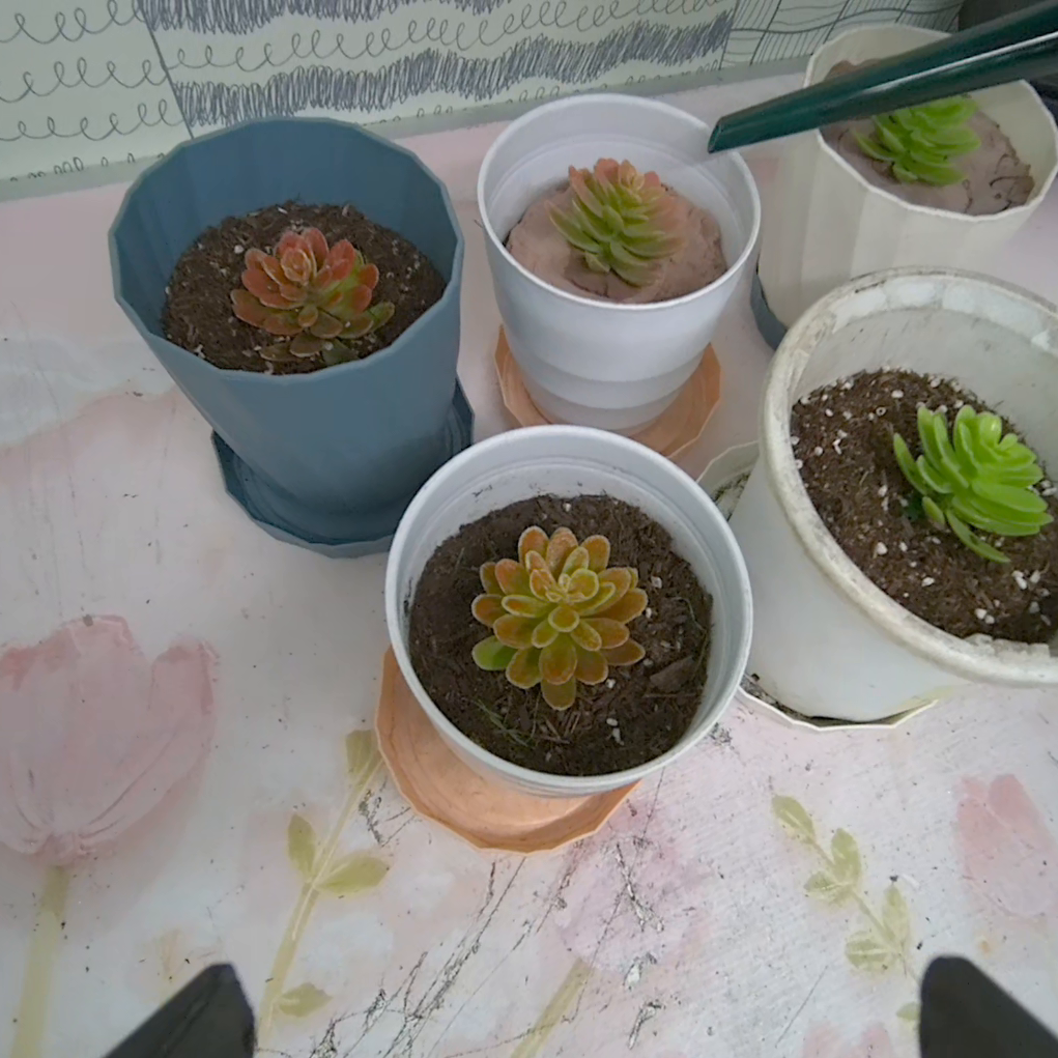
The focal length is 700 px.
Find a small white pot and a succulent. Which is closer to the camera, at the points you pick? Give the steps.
Small white pot: pixel (526, 463), depth ≈ 27.9 cm
Succulent: pixel (561, 606), depth ≈ 24.4 cm
Depths: 24.4 < 27.9
Answer: succulent
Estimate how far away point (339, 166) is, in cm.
32.0
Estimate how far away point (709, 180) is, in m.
0.342
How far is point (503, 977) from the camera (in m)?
0.306
